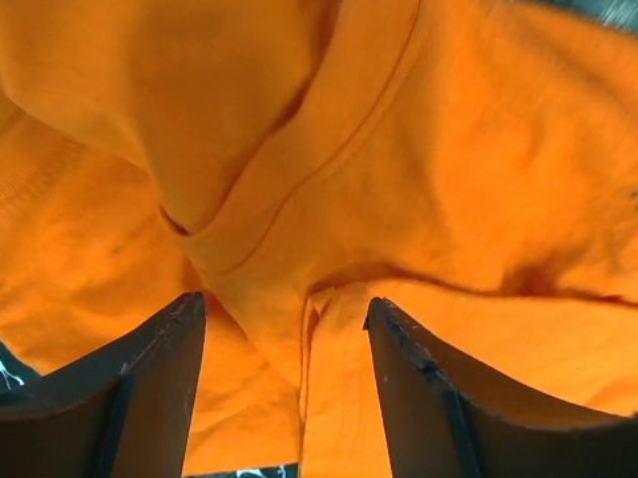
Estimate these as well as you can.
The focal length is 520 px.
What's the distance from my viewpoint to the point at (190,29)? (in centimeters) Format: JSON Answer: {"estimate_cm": 11.5}
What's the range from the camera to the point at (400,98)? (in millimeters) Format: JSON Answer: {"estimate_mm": 126}
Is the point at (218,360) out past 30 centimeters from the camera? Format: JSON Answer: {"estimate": false}
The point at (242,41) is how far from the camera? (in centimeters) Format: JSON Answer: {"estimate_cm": 11.9}
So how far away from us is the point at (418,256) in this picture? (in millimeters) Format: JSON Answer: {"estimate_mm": 157}
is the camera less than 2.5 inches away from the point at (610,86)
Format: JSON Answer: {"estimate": false}
